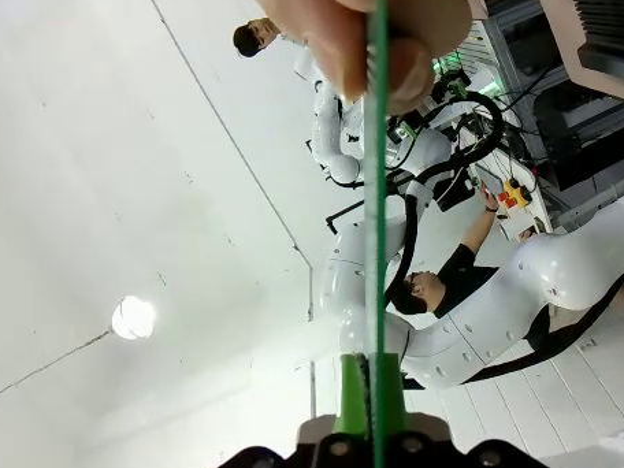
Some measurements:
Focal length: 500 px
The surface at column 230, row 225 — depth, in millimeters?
about 5359 mm
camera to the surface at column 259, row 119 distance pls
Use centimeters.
about 484.4 cm
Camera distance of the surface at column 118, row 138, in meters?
about 4.809 m
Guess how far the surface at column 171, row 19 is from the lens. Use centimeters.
about 430.8 cm
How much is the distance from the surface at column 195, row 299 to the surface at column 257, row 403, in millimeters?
about 2009 mm
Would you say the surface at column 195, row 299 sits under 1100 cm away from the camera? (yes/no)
yes
